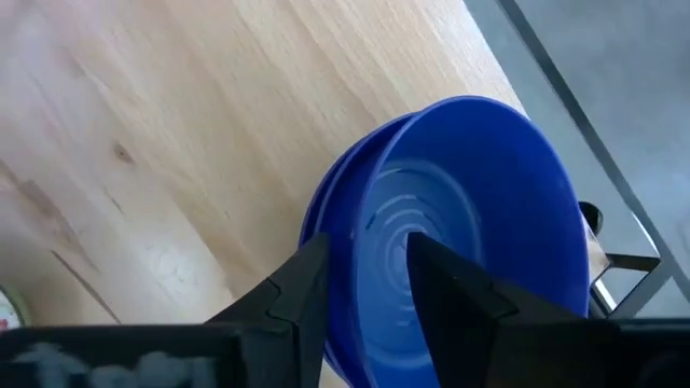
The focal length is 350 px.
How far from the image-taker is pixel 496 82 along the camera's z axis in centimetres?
21.4

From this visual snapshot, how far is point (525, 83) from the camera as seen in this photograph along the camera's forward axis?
1.356 m

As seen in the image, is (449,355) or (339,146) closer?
(449,355)

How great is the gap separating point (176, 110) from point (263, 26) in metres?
0.060

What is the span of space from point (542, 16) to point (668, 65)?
0.705 m

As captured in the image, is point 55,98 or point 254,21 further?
point 55,98

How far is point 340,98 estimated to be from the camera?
0.185 metres

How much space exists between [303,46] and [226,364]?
173 mm

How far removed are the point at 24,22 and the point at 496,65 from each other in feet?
1.151

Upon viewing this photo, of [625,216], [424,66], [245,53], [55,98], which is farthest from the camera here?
[625,216]

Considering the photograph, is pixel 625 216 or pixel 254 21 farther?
pixel 625 216

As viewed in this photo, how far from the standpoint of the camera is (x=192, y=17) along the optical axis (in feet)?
0.545

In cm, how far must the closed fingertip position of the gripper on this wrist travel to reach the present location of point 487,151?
7.6

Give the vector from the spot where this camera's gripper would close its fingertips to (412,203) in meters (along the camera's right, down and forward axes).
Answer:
(0.022, -0.014, 0.056)

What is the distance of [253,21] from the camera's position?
17.4cm

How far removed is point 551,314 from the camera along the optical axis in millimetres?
59

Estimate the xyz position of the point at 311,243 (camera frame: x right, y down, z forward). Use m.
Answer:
(-0.009, 0.014, 0.097)

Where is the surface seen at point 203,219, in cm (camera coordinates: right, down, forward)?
(-6.5, 1.2, 16.3)

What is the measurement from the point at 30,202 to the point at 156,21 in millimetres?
203

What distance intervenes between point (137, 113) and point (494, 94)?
19.6 centimetres

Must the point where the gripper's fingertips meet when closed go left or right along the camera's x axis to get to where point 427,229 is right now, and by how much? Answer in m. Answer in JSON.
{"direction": "right", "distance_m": 0.031}

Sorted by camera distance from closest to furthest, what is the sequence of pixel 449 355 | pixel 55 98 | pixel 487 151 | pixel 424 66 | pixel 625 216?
pixel 449 355 → pixel 487 151 → pixel 424 66 → pixel 55 98 → pixel 625 216

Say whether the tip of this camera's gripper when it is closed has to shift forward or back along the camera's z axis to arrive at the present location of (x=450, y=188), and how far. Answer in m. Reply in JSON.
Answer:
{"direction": "forward", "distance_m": 0.058}

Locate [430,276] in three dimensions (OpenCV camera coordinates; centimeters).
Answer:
(2.1, 2.0, 8.5)

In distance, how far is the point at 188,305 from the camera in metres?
0.292

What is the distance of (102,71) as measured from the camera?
15.5 cm

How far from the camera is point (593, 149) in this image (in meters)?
1.431
